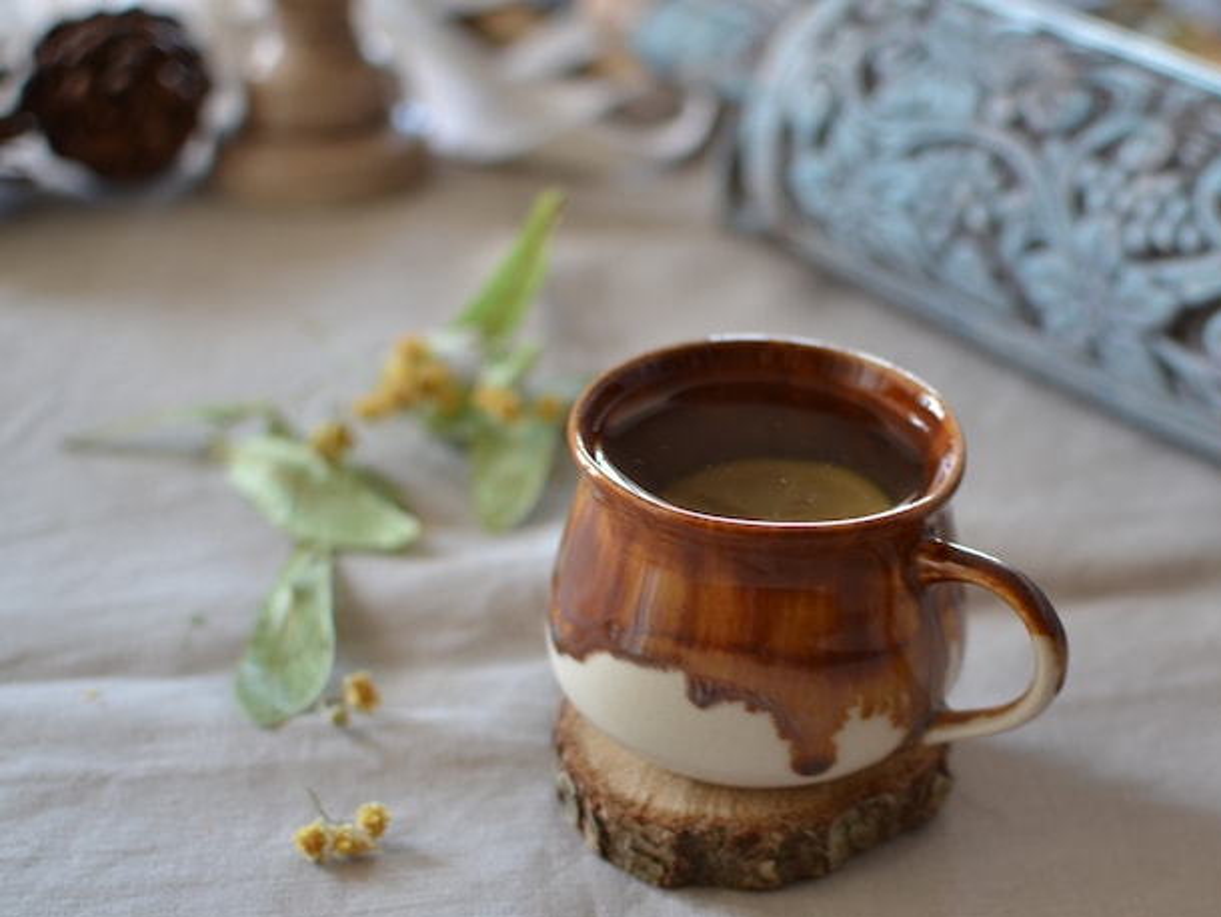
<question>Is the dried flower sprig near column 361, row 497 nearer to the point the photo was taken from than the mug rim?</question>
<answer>no</answer>
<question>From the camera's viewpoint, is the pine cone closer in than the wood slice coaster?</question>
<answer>no</answer>
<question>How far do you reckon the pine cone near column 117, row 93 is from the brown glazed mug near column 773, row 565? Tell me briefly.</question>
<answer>Estimated: 13.9 in.</answer>
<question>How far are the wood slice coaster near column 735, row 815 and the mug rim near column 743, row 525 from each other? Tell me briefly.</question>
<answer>I'd say 2.7 in.</answer>
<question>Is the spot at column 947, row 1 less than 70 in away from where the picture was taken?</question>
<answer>yes</answer>
